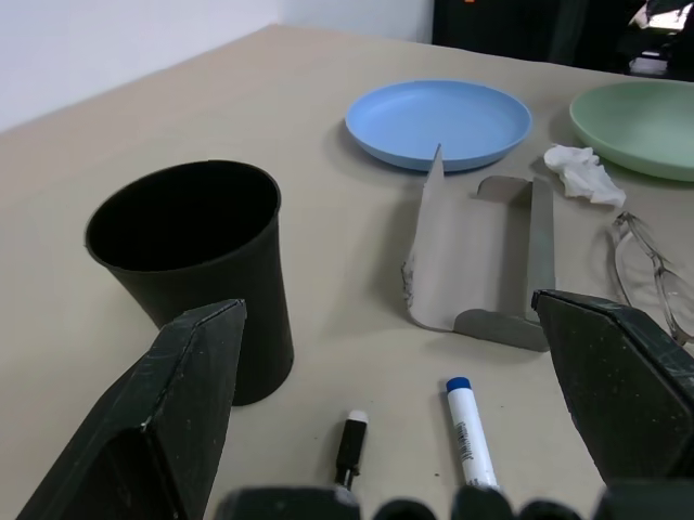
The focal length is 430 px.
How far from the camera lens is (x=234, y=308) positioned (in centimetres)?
10.0

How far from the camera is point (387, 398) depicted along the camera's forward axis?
0.807 feet

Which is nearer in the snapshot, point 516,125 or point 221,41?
point 516,125

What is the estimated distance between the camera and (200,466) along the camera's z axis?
0.071 m

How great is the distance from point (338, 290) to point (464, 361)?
0.100 metres

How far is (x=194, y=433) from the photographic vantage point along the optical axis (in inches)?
2.77

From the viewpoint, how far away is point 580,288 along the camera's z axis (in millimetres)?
290

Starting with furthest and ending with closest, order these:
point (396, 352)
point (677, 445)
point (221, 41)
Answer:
point (221, 41) → point (396, 352) → point (677, 445)

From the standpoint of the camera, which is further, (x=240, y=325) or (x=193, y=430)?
(x=240, y=325)

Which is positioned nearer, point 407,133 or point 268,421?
point 268,421

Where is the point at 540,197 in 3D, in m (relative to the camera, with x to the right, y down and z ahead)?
(0.149, -0.050, 0.328)

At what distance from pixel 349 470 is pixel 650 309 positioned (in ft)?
0.719

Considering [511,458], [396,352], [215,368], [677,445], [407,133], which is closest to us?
[677,445]

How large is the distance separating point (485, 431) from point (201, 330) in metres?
0.196

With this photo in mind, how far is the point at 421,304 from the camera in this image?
0.947 feet

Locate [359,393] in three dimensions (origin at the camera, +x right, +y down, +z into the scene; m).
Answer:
(0.007, 0.077, 0.250)

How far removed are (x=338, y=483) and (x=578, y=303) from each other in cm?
16.2

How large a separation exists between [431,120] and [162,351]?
456 millimetres

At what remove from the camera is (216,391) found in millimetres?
82

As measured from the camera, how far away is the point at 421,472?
0.701 ft

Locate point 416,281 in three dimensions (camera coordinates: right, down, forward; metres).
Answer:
(0.047, 0.013, 0.292)

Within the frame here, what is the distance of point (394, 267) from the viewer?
321 mm

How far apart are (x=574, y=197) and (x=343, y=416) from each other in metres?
0.277
